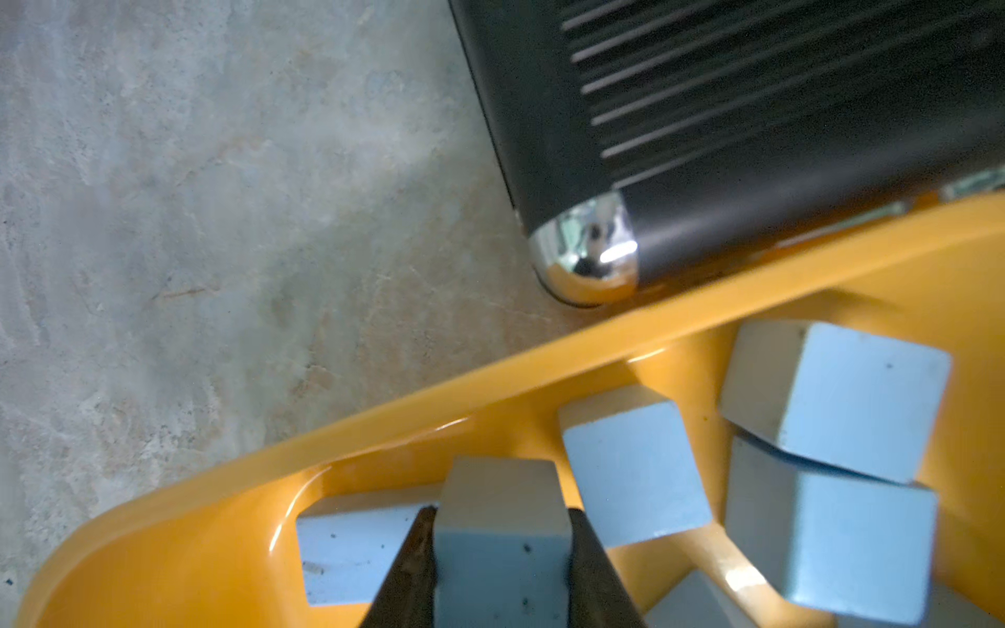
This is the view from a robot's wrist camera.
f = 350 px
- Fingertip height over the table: 31 mm
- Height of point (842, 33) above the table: 61 mm
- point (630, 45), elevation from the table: 61 mm
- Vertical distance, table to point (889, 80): 61 mm
